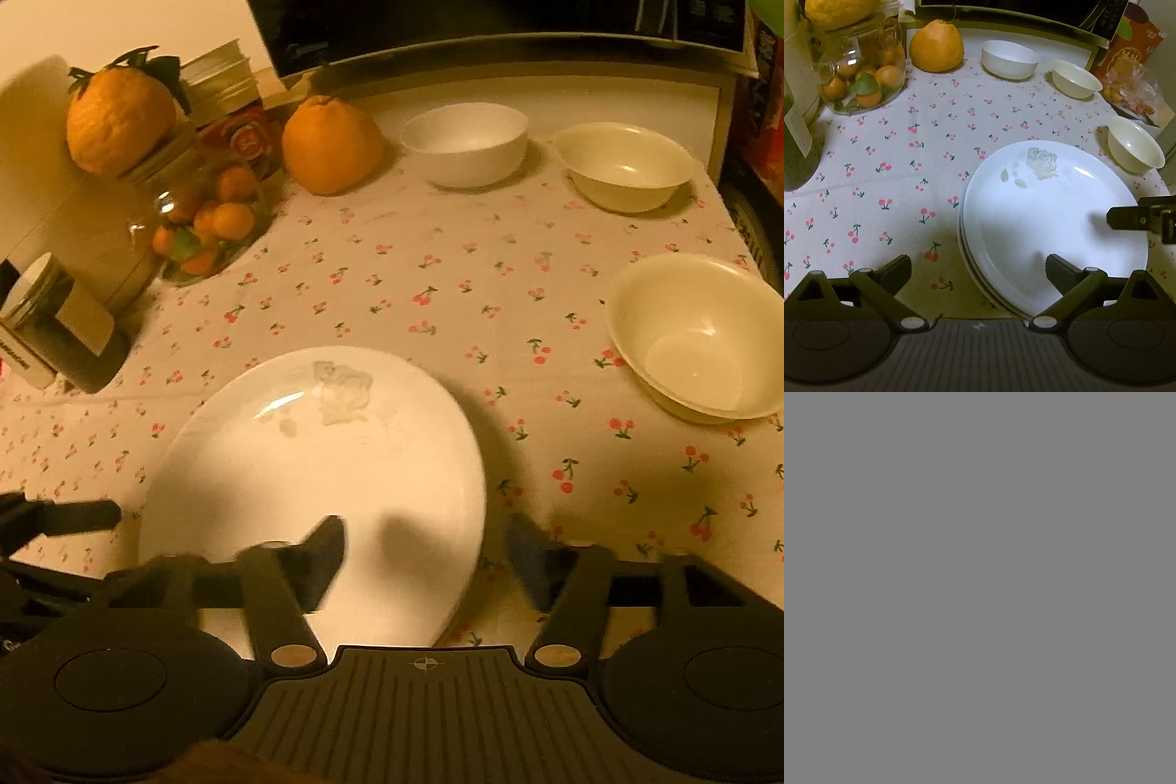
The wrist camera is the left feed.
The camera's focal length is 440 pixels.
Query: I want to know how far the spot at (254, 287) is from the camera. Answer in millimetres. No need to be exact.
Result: 344
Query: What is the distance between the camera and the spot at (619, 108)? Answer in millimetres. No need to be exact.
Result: 351
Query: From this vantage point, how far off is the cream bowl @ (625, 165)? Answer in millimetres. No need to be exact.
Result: 314
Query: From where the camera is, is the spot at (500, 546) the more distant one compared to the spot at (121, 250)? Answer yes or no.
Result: No
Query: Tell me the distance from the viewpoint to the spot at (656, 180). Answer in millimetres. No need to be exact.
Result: 298
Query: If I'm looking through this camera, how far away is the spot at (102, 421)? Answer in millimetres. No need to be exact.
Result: 319
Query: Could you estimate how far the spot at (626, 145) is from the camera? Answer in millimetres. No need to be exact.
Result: 305
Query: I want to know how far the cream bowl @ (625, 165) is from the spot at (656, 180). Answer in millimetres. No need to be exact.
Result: 32
